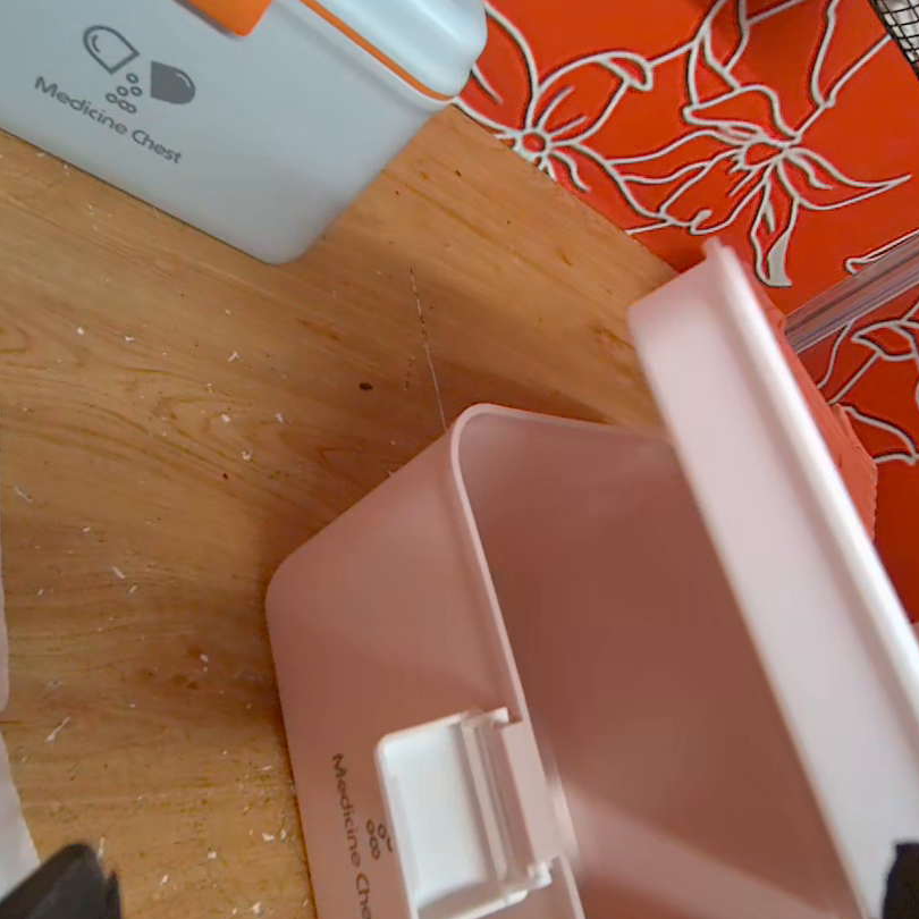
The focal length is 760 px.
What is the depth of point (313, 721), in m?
0.271
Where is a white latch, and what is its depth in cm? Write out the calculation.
Location: (478, 837)
Opposite edges: (393, 839), (550, 800)
Span in the image = √((550 - 393)² + (839 - 800)²) = 162 px
Physical span ≈ 4.1 cm
Depth = focal length × physical span / span in the image = 760 × 4.1 / 162 = 19.2 cm
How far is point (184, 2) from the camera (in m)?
0.271
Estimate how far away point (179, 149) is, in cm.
32.2
